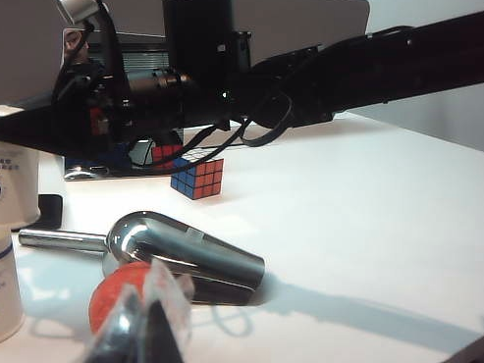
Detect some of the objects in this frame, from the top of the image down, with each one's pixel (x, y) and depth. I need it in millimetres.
rubik's cube: [204, 180], 662 mm
metal scoop: [221, 272], 440 mm

